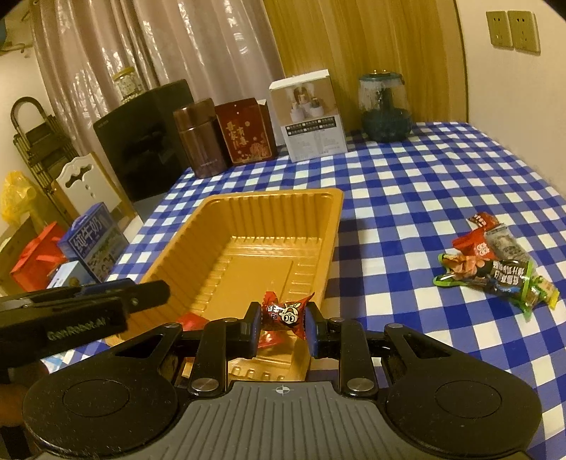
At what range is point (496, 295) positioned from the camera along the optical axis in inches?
8.38

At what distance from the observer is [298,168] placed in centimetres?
55.6

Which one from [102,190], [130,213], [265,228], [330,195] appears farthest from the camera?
[130,213]

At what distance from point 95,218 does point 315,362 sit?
91.4 centimetres

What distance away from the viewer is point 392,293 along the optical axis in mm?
265

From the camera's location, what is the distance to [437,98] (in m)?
0.556

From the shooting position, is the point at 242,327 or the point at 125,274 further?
the point at 125,274

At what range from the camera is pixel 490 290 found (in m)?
0.221

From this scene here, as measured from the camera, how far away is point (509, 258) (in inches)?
8.55

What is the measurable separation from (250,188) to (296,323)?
1.458 feet

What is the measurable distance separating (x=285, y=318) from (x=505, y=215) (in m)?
0.378

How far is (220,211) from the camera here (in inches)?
15.98

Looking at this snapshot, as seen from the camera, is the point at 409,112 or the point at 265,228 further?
the point at 409,112

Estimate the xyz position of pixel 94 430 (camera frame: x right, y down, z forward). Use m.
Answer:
(-0.038, 0.038, 0.033)

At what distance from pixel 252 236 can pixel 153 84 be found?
1.498 meters

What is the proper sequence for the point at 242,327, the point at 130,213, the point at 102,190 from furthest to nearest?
the point at 130,213 > the point at 102,190 > the point at 242,327

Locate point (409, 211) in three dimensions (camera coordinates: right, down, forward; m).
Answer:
(0.190, -0.049, 0.360)

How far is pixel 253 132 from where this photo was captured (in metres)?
0.590

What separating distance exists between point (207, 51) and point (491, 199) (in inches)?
61.30

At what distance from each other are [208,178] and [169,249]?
372mm

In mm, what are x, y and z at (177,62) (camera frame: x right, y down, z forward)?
(-631, -1103, 1236)

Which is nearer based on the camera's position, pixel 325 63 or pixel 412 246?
pixel 412 246

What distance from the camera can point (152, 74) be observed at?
124.0cm
